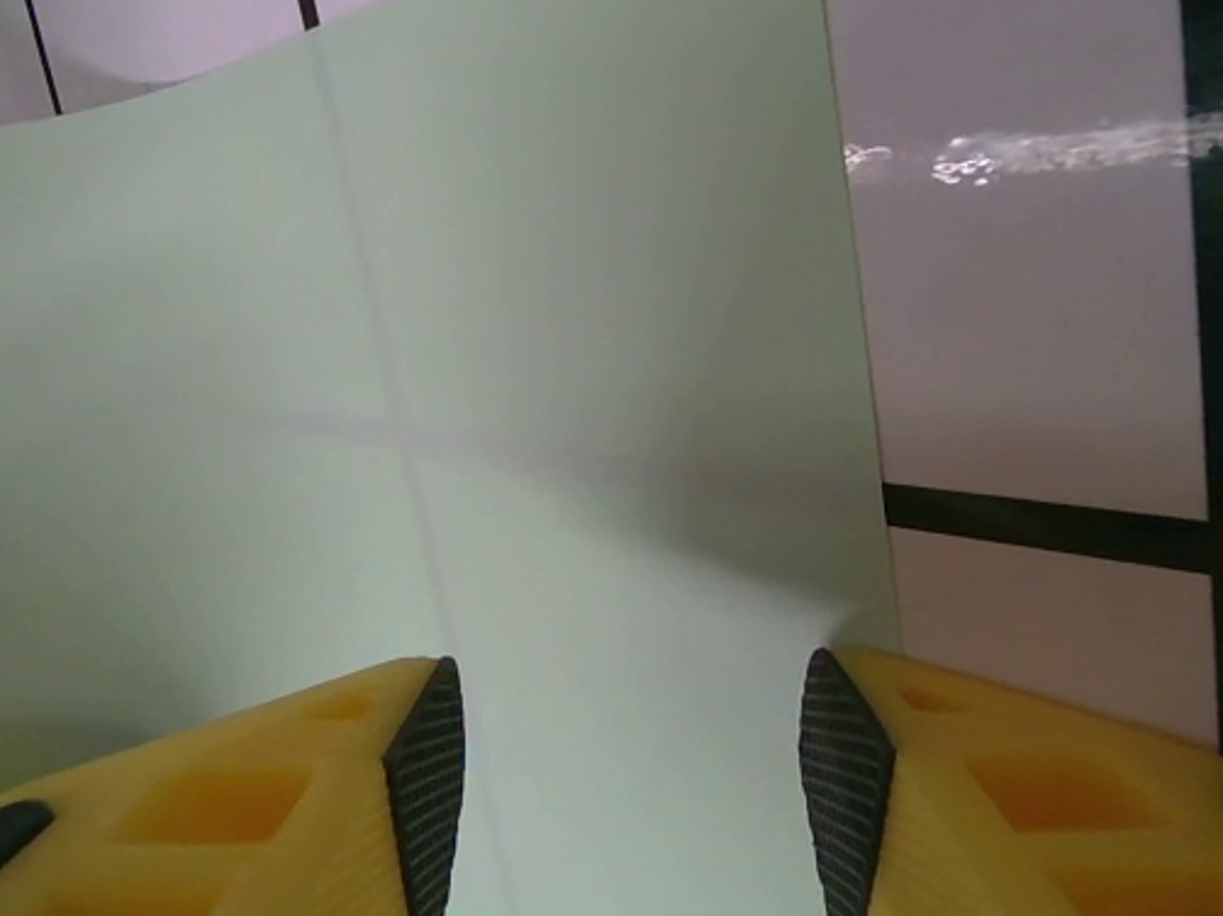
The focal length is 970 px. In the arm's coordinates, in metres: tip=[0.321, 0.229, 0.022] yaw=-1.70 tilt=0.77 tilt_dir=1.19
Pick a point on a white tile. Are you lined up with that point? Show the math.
White tile: pixel (1107, 637)
Going straight down, the gripper lands at: (717, 647)
Gap right in the image ~ 0.037 m
Gap up in the image ~ 0.017 m
Image right, in the arm's axes = (cos(yaw), sin(yaw)) = (cos(-1.70), sin(-1.70)) = (-0.129, -0.992)
Image up, in the arm's axes = (-sin(yaw), cos(yaw)) = (0.992, -0.129)
Move = gap right * image right + gap up * image up = 0.037 * (-0.129, -0.992) + 0.017 * (0.992, -0.129) = (0.012, -0.039) m
Target = tip + move = (0.321, 0.229) + (0.012, -0.039) = (0.333, 0.190) m
Distance to move = sqrt(0.012**2 + (-0.039)**2) = 0.041 m
Lined up (within 0.02 m)? 0.041 >= 0.02, so no
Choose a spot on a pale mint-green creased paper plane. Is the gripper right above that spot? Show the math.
Pale mint-green creased paper plane: pixel (425, 332)
Going straight down, the gripper lands at: (717, 647)
Gap right in the image ~ -0.045 m
Gap up in the image ~ 0.027 m
Image right, in the arm's axes = (cos(yaw), sin(yaw)) = (cos(-1.70), sin(-1.70)) = (-0.129, -0.992)
Image up, in the arm's axes = (-sin(yaw), cos(yaw)) = (0.992, -0.129)
Move = gap right * image right + gap up * image up = -0.045 * (-0.129, -0.992) + 0.027 * (0.992, -0.129) = (0.033, 0.041) m
Target = tip + move = (0.321, 0.229) + (0.033, 0.041) = (0.354, 0.270) m
Distance to move = sqrt(0.033**2 + 0.041**2) = 0.053 m
Lined up (within 0.02 m)? 0.053 >= 0.02, so no
